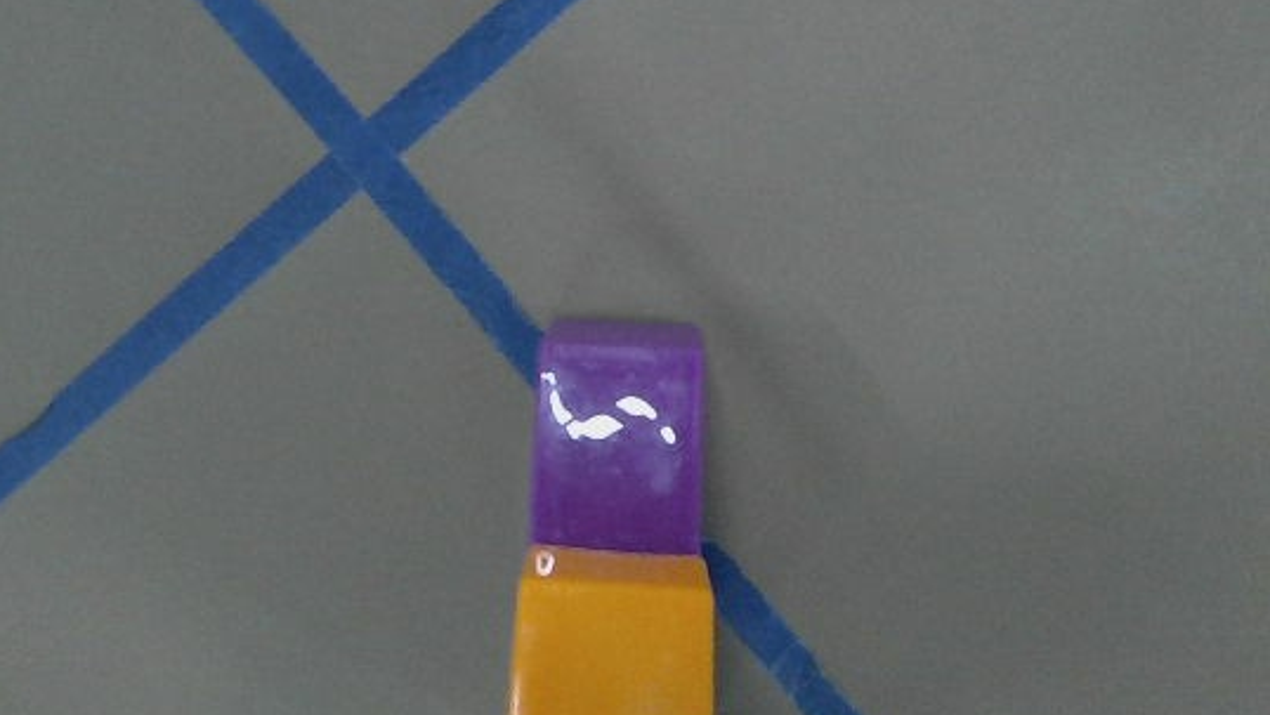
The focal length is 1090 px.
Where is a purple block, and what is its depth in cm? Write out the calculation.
Location: (619, 428)
Endpoints: (534, 433), (701, 440)
Apparent size = √((701 − 534)² + (440 − 433)²) = 167 px
Actual size ≈ 3.0 cm
Distance from the camera = focal length × actual size ÷ apparent size = 1090 × 3.0 ÷ 167 = 19.6 cm
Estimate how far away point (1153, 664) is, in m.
0.220
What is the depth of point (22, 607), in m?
0.245
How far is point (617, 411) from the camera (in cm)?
19.7
